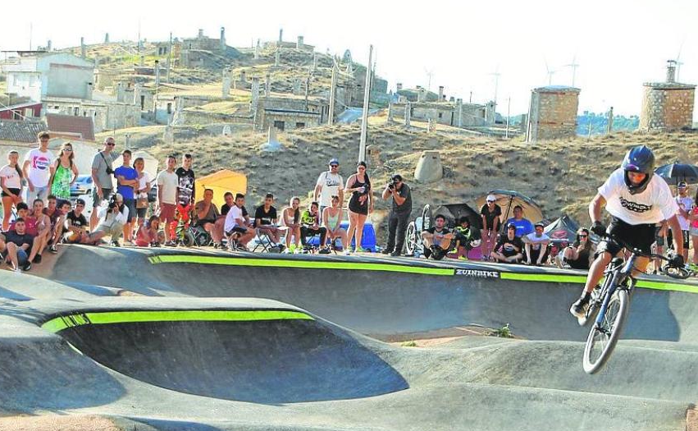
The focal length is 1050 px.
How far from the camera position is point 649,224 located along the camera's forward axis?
993cm

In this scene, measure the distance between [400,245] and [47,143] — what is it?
24.6ft

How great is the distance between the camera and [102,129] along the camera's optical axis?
7959 cm

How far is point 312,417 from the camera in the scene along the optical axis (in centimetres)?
989

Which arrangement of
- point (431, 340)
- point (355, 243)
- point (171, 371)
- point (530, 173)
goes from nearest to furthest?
point (171, 371) → point (431, 340) → point (355, 243) → point (530, 173)

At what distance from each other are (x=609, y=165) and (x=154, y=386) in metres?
35.6

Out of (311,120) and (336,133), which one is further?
(311,120)

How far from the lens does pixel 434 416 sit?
33.4 ft

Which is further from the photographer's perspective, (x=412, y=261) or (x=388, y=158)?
(x=388, y=158)

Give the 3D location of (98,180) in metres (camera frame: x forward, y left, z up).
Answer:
(17.67, 4.20, 0.59)

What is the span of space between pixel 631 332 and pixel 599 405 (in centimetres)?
881

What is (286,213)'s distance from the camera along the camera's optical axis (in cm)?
2146

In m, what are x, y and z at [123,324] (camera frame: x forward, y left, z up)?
(11.68, 2.51, -1.21)

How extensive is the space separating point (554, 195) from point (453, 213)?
17.2 m

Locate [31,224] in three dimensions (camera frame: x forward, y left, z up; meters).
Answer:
(16.06, 4.86, -0.14)

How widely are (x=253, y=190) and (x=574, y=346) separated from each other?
35.3 metres

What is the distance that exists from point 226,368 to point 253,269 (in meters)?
6.30

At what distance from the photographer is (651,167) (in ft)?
30.6

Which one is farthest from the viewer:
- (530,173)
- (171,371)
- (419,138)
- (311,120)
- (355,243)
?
(311,120)

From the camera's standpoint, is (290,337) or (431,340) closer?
(290,337)

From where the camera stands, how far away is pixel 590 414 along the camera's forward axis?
32.5 feet

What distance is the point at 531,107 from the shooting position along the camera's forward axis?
51.2 meters

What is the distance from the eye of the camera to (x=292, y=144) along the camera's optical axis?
175 ft
